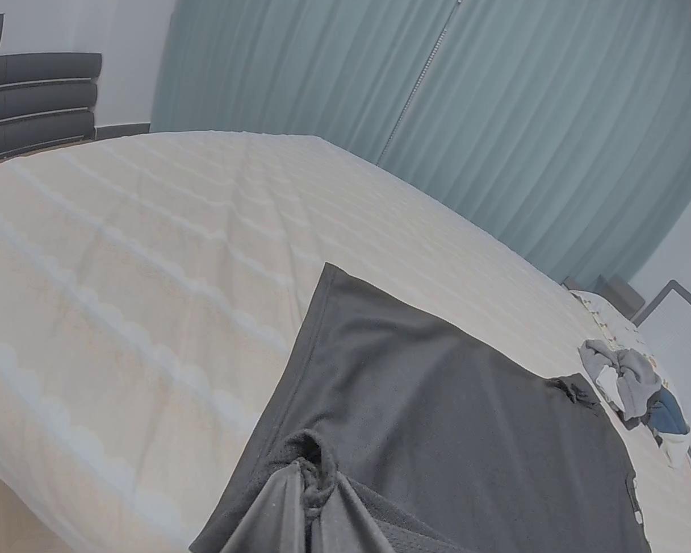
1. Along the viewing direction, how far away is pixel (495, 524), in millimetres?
164 mm
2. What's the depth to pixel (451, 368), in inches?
12.0 in
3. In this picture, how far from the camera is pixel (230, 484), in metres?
0.129 m
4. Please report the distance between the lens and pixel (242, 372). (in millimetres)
193 mm
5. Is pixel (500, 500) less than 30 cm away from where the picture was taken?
yes
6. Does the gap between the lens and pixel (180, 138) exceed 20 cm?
yes
